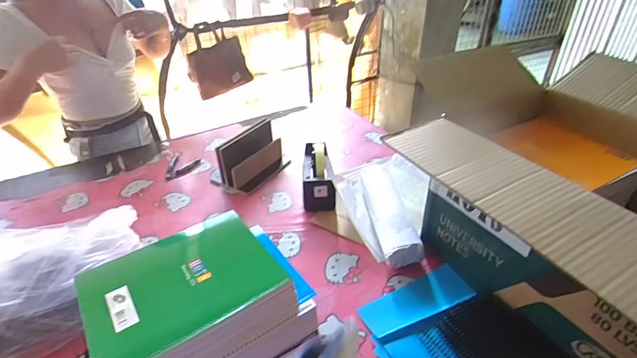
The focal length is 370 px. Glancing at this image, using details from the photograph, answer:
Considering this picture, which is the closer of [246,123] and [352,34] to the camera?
[246,123]

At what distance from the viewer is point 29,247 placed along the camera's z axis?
1.826 ft

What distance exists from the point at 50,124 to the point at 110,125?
50.7 centimetres

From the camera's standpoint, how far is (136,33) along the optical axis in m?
1.14

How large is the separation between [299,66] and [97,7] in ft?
3.65

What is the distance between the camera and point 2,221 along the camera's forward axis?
0.88 m

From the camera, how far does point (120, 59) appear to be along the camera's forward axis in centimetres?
114.7

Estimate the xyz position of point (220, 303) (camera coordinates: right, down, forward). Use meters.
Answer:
(-0.176, 0.225, 0.663)

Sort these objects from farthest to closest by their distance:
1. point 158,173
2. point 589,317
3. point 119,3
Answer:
point 119,3 > point 158,173 > point 589,317

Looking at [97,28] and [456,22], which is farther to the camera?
[456,22]

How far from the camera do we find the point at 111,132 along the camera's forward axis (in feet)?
3.88

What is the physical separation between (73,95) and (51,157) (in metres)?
0.59

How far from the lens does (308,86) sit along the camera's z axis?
2.11m

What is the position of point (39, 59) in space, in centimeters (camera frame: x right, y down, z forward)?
(-70.6, -30.3, 93.0)

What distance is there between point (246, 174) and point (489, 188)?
2.007ft

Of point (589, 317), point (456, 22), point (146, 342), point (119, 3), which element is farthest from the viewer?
point (456, 22)

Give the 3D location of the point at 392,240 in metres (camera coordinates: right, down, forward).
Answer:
(0.151, 0.124, 0.743)

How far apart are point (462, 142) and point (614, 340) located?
1.105 feet

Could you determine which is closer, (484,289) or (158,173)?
(484,289)

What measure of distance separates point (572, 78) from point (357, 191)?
528 mm

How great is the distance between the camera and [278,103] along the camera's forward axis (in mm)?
1988

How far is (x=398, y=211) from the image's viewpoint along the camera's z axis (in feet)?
2.62

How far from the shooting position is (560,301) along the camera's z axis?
0.52 meters
